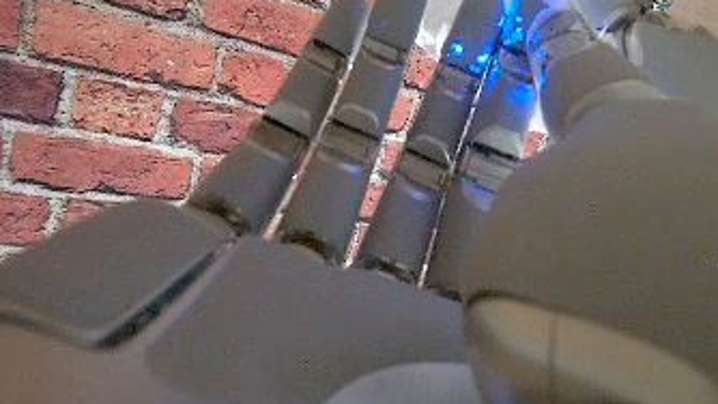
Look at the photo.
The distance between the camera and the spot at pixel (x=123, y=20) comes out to 0.561 m.
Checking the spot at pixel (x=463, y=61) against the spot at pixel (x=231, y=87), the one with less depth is the spot at pixel (x=463, y=61).
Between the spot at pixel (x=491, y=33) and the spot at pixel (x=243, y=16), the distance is 0.532 m.
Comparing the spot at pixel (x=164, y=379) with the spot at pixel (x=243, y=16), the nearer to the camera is the spot at pixel (x=164, y=379).
